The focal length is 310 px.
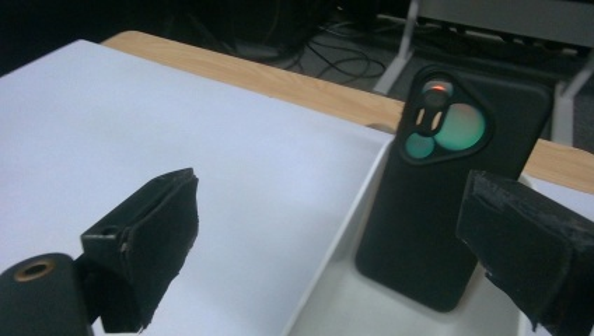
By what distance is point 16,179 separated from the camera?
1.066ft

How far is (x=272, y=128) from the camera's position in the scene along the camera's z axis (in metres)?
0.371

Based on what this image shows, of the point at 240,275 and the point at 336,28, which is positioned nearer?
the point at 240,275

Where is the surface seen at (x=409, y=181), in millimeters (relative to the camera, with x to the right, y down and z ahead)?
(79, 9, 210)

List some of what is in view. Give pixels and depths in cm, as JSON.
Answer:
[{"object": "phone", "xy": [441, 189], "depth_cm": 20.2}]

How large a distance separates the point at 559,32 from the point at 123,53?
1579 millimetres

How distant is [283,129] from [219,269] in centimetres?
18.1

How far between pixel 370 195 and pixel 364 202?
1.3cm

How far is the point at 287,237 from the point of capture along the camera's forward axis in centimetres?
27.4

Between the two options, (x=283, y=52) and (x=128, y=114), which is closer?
(x=128, y=114)

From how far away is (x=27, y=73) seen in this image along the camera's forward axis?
46.0cm

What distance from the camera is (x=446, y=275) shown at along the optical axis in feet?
0.707

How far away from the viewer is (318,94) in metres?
0.450

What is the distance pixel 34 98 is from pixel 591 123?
181.9cm

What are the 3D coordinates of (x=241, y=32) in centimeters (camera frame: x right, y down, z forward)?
(-27.1, -68.1, 152.3)

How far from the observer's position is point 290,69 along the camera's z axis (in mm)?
1615

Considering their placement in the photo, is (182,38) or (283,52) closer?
(182,38)

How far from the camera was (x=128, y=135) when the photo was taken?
0.369m
